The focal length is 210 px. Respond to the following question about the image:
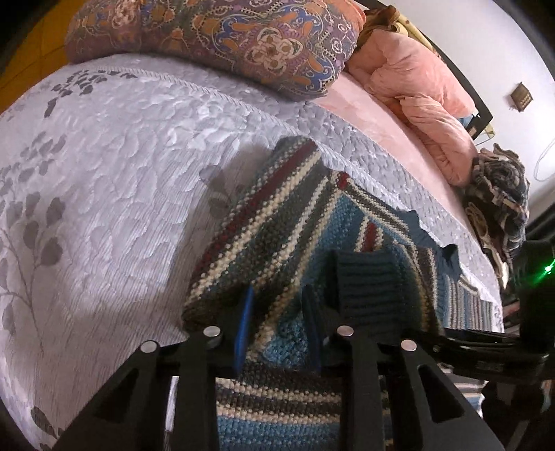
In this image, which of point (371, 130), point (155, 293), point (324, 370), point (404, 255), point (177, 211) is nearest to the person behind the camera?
point (324, 370)

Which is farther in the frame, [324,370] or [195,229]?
[195,229]

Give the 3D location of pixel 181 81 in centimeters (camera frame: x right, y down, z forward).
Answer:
(-12.9, -21.0, 21.0)

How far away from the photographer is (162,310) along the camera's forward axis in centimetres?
11.0

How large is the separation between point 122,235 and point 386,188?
1.049 ft

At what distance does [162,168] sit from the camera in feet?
0.500

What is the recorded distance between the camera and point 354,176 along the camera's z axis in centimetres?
25.3

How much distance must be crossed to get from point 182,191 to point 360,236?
0.154m

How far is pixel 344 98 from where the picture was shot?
0.436 metres

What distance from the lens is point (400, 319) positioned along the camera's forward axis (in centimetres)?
14.3

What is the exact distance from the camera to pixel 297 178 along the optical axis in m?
0.170

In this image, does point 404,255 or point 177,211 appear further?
point 404,255

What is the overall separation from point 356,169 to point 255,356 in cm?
25.1

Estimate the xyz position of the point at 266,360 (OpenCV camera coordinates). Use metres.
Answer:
(-0.006, 0.071, 0.108)

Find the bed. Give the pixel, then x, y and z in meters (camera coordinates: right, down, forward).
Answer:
(104, 173), at (-0.139, -0.051, 0.125)

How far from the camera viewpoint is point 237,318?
3.41 inches

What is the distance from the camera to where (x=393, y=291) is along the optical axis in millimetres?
151
